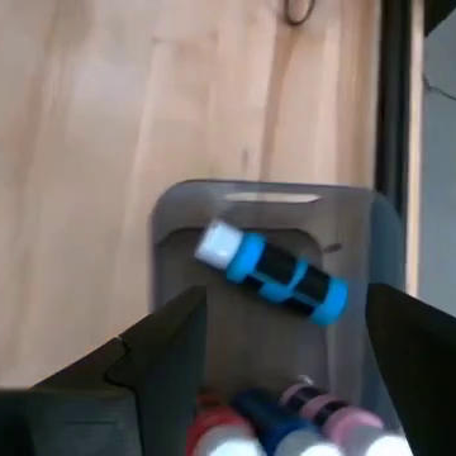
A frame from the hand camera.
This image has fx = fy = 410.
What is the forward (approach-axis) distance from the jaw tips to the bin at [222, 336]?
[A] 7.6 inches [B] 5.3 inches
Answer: [B]
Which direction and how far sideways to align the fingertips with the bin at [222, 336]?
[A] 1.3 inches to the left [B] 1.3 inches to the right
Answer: [A]
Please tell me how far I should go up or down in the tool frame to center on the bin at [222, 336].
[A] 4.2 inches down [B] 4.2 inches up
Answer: [A]
